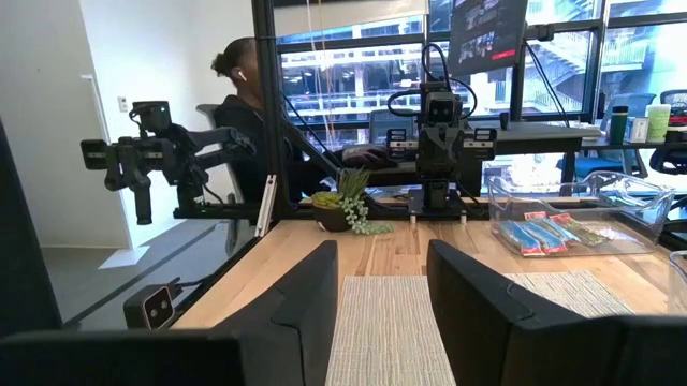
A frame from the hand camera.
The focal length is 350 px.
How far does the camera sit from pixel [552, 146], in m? It's about 1.018 m away.
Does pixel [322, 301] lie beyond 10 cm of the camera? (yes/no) No.
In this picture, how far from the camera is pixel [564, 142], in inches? It's 39.9 in away.
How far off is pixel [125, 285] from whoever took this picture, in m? Somewhere near 2.510 m.
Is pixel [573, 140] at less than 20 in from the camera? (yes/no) No.
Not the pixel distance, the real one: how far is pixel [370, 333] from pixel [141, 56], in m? I get 3.416 m.
